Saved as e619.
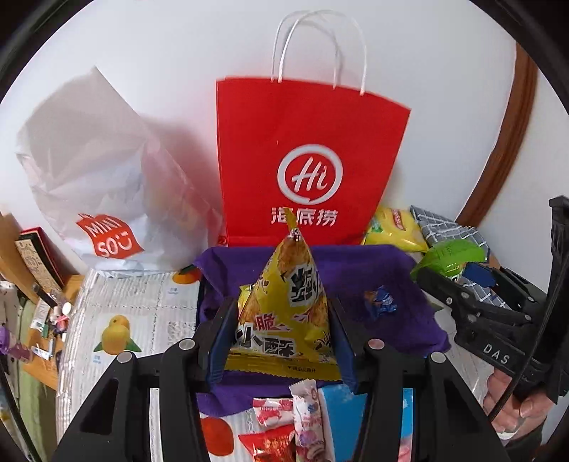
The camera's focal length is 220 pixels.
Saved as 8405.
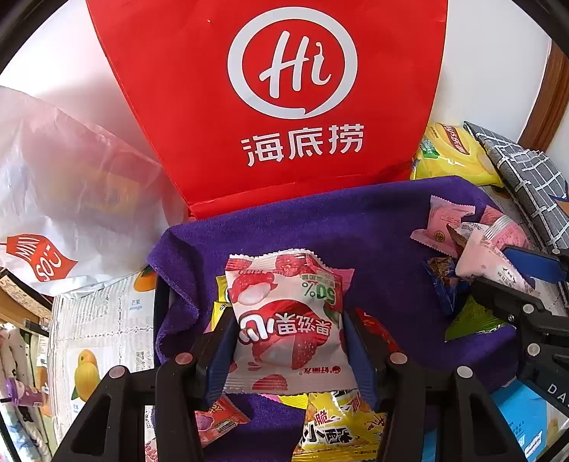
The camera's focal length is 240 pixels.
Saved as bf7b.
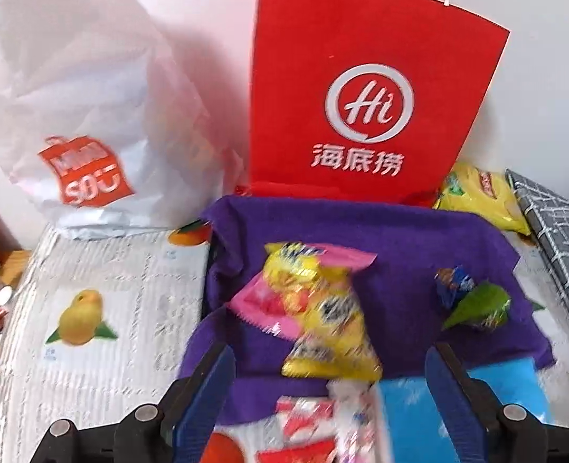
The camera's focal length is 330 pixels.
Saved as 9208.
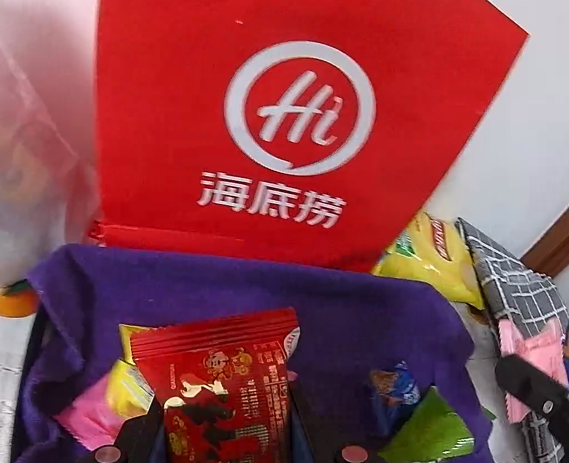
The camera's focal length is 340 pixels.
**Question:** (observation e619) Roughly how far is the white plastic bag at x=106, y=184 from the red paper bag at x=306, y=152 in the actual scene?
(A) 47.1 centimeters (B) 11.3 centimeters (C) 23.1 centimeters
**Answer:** C

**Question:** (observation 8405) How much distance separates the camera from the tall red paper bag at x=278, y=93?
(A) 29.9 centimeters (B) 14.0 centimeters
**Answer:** B

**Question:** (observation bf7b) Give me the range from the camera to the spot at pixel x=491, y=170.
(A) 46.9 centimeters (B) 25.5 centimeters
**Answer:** A

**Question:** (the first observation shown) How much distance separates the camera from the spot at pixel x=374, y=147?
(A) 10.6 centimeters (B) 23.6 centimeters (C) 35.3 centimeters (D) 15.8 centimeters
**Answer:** B

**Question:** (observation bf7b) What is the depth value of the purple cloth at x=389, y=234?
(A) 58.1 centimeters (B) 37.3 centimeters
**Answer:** B

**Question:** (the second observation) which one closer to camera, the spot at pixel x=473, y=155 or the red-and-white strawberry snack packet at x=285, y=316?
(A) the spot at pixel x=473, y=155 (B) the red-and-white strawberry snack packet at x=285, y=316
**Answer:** B

